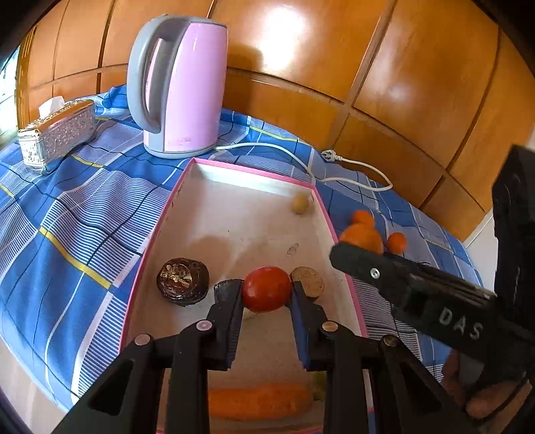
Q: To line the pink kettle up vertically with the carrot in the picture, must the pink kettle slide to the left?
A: no
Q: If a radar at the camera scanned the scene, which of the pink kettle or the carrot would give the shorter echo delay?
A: the carrot
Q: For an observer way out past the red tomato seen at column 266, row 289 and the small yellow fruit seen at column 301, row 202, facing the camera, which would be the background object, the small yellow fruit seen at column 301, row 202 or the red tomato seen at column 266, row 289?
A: the red tomato
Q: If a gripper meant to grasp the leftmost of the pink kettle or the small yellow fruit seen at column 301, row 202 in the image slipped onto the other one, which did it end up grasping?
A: the small yellow fruit
